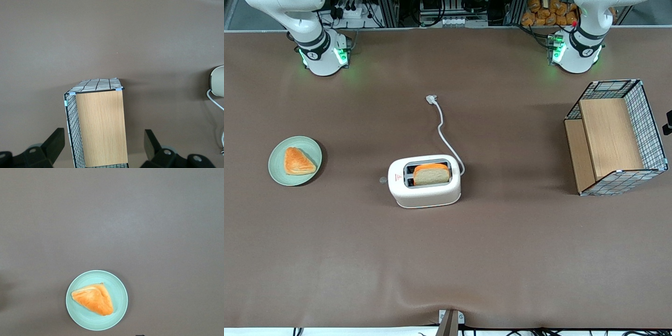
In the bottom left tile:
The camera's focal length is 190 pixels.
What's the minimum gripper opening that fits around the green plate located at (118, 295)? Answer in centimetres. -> Approx. 19.9 centimetres.
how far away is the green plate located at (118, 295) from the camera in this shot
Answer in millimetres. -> Approx. 627 millimetres.
